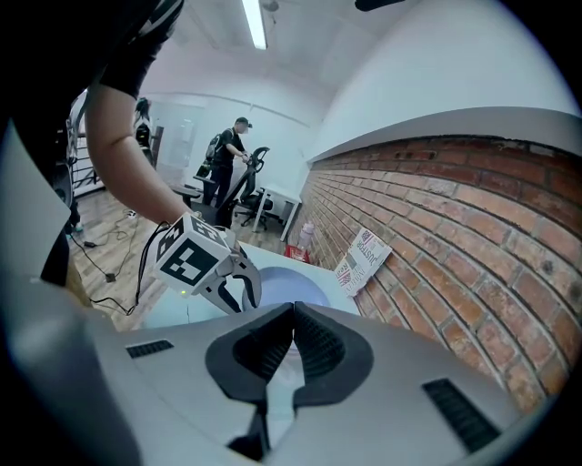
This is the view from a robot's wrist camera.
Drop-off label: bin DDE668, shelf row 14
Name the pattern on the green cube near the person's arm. The cube is white, not green; it has black square marker patterns.
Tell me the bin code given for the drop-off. DDE668
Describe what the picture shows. A wide-angle view past dark gripper jaws shows a second gripper with a black-and-white marker cube holding a bluish plate over a white table beside a brick wall, with a person in a cap standing in the background.
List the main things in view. Gripper jaws, a person's arm, a marked cube, a plate, a table, a brick wall, a person in a cap
How far away does the plate seen at (277, 286) sit from the point where this was shot? Around 17.2 inches
